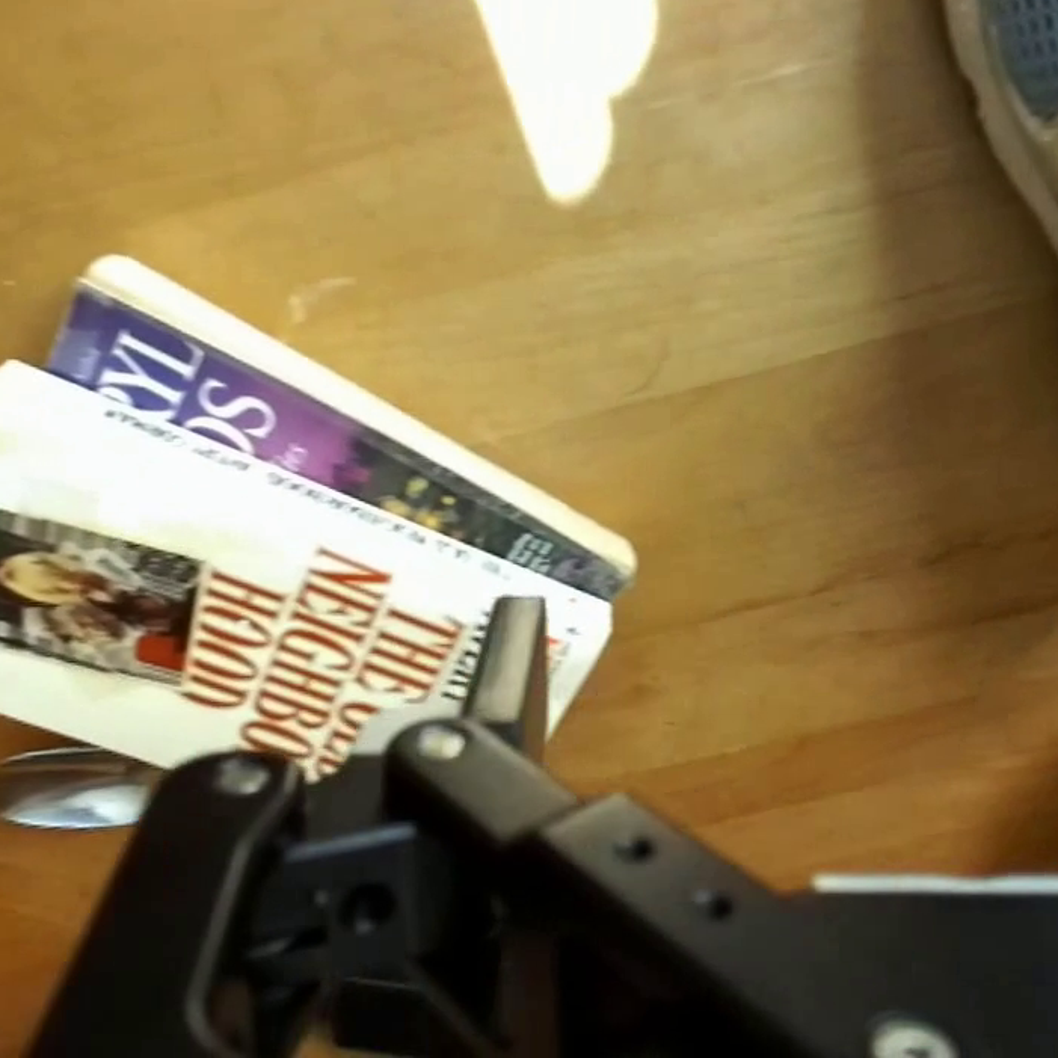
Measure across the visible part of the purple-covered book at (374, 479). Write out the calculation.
Real span: about 16.8 cm
Edge pixels: (64, 325), (611, 598)
Span in pixels = sqrt((611 - 64)^2 + (598 - 325)^2) = 611 px
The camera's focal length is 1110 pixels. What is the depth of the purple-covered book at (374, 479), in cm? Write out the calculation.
Depth = focal length * real span / span in pixels = 1110 * 16.8 / 611 = 30.5 cm
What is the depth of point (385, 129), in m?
0.299
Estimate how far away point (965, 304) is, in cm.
32.7
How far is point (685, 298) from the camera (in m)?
0.323
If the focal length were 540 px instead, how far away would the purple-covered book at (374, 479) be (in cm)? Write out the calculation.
Depth = focal length * real span / span in pixels = 540 * 16.8 / 611 = 14.8 cm
